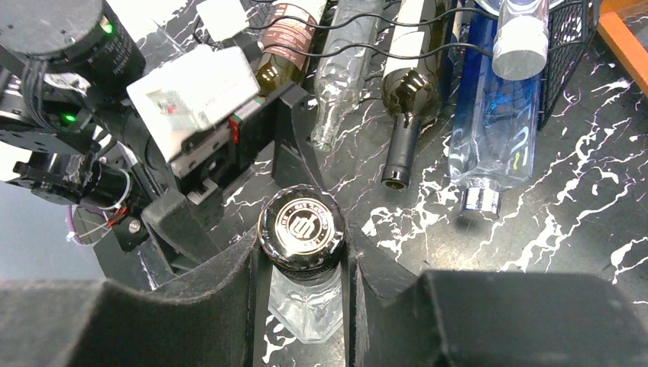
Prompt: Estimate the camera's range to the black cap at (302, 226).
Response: Around 0.107 m.

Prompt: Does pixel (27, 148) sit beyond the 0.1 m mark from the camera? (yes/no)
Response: Yes.

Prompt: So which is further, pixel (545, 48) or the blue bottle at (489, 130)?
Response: The blue bottle at (489, 130).

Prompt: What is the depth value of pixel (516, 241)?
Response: Around 0.332 m.

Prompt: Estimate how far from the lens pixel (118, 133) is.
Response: Around 0.232 m.

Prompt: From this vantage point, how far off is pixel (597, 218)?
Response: Around 0.318 m.

